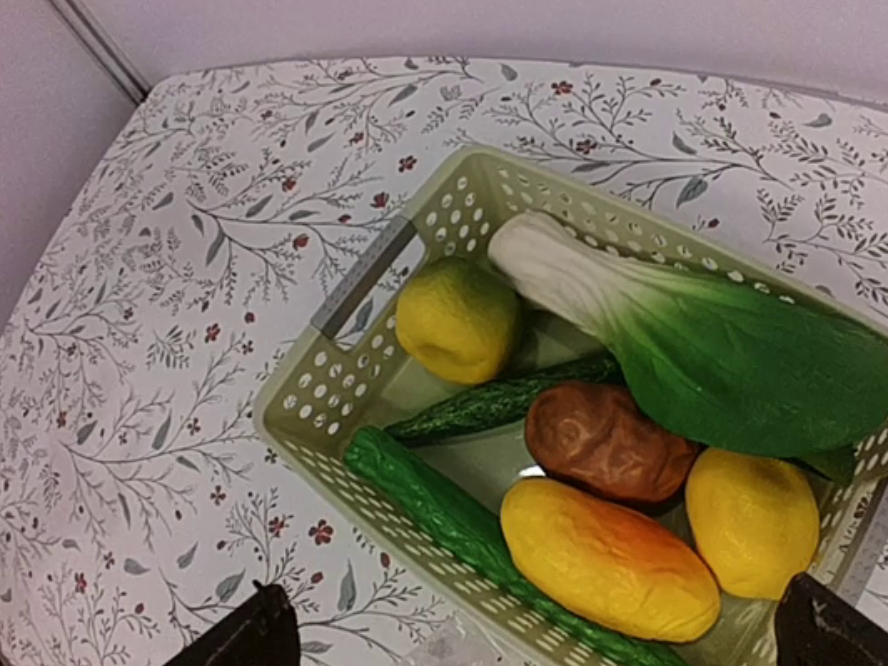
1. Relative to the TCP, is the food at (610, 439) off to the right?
Yep.
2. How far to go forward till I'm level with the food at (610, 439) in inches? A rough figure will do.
6
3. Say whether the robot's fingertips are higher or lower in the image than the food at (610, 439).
Lower.
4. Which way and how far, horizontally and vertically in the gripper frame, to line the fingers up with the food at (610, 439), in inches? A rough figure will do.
1 right and 3 down
